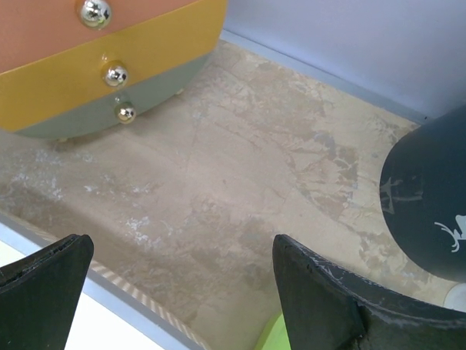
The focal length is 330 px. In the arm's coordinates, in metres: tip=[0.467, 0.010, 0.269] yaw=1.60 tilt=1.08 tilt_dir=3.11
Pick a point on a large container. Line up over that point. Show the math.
Large container: at (449, 178)
Going straight down, the gripper lands at: (163, 256)
Gap right in the image: about 0.284 m
Gap up in the image: about 0.077 m
Image right, in the arm's axes = (cos(yaw), sin(yaw)) = (cos(1.60), sin(1.60)) = (-0.029, 1.000)
Image up, in the arm's axes = (-sin(yaw), cos(yaw)) = (-1.000, -0.029)
Move = gap right * image right + gap up * image up = 0.284 * (-0.029, 1.000) + 0.077 * (-1.000, -0.029) = (-0.085, 0.282) m
New position = tip + move = (0.467, 0.010) + (-0.085, 0.282) = (0.382, 0.292) m
Length of the move = sqrt((-0.085)^2 + 0.282^2) = 0.295 m
Lined up before the move (within 0.02 m)? 0.295 >= 0.02, so no
